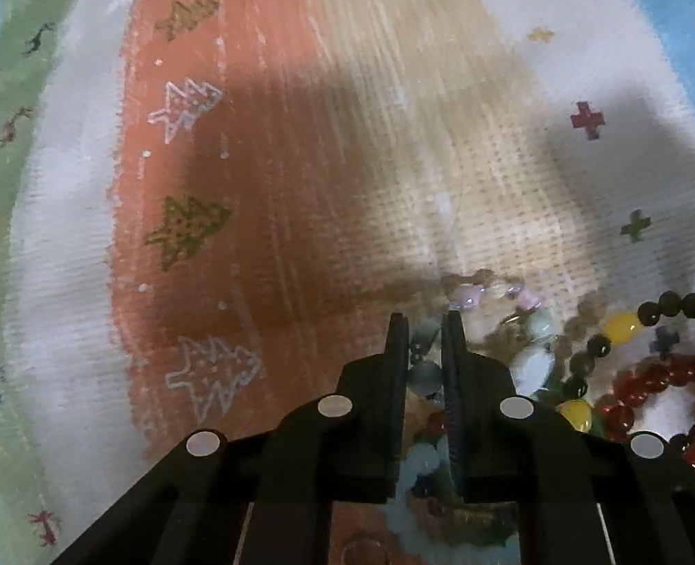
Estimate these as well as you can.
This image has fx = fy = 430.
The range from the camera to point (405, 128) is 17.4 centimetres.
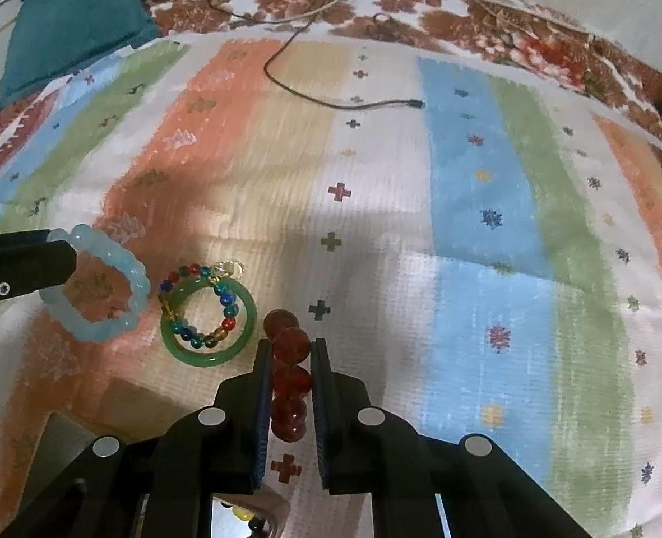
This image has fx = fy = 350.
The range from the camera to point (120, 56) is 46.6 centimetres.
